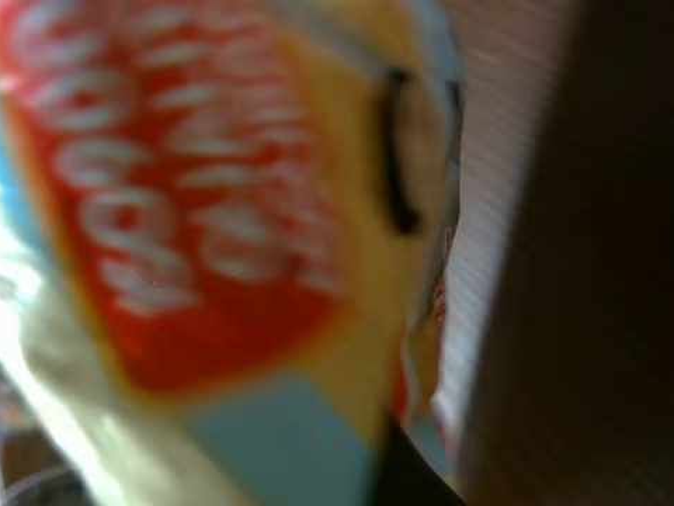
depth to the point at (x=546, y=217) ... 158 millimeters.
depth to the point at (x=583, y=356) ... 152 millimeters.
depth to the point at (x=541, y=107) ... 156 millimeters.
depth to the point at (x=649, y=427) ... 141 millimeters.
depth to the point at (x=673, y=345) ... 136 millimeters.
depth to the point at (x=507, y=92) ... 164 millimeters.
